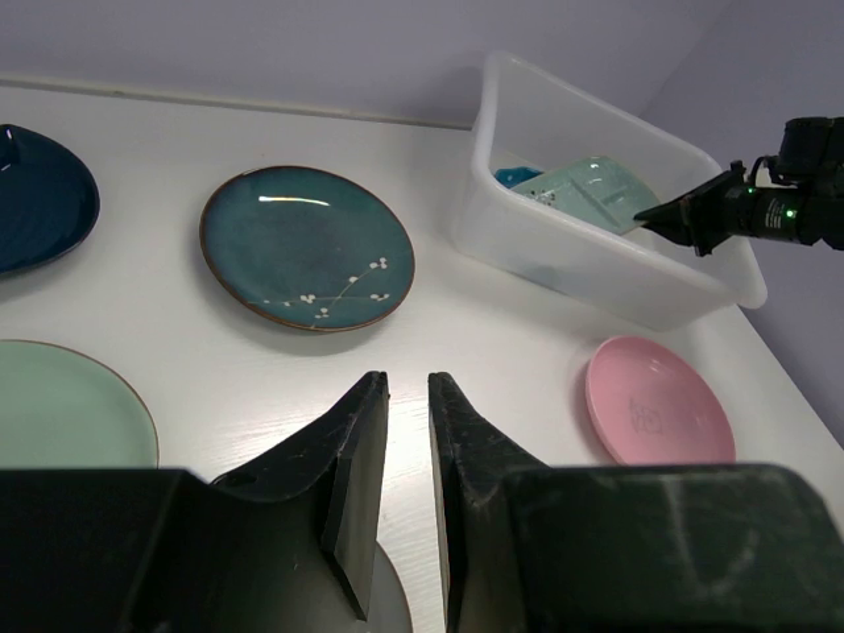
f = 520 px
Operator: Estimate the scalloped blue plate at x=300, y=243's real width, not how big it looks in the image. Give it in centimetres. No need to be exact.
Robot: Around 21 centimetres, I'd say.
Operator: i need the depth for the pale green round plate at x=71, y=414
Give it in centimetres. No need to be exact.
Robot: Looks like 36 centimetres.
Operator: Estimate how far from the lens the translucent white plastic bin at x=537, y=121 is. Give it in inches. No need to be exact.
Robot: The depth is 29 inches.
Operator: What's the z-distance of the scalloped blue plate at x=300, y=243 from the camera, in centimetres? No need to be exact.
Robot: 53 centimetres, roughly.
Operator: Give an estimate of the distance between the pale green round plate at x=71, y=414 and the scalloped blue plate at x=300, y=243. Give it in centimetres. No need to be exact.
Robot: Best guess: 25 centimetres.
